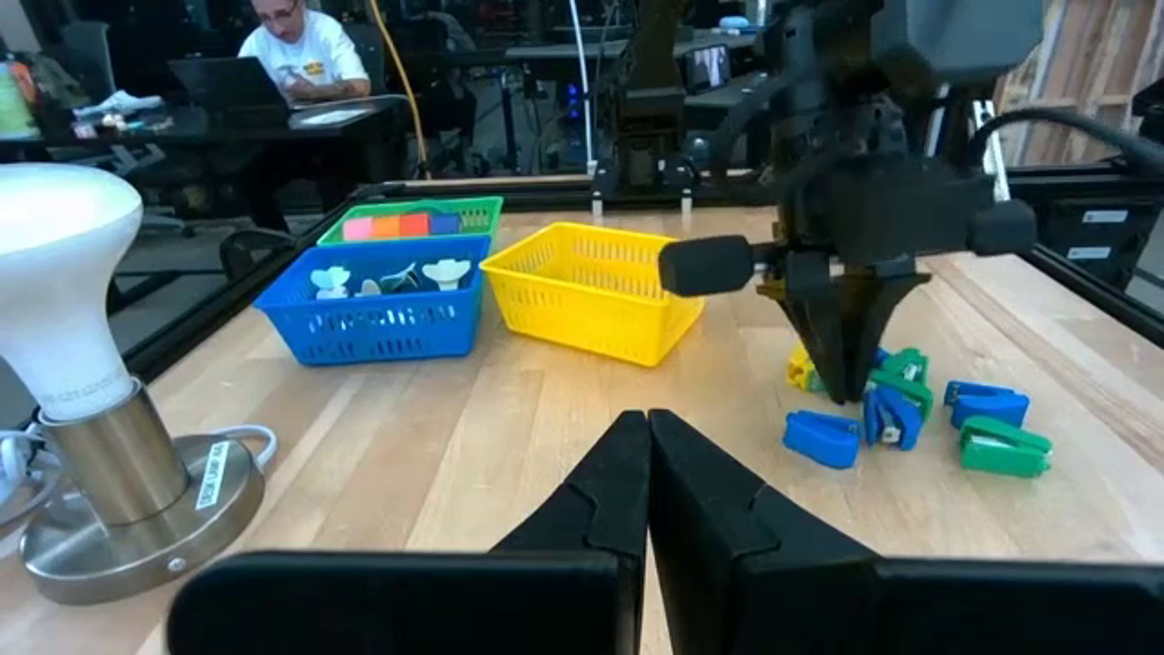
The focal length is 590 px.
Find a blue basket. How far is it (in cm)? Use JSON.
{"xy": [413, 324], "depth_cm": 40.9}
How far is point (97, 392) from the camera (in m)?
0.247
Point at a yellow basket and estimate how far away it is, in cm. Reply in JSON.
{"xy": [584, 299], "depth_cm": 39.7}
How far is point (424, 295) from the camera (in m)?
0.396
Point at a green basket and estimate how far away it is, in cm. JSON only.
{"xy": [479, 210], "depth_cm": 58.7}
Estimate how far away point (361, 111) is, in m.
2.111
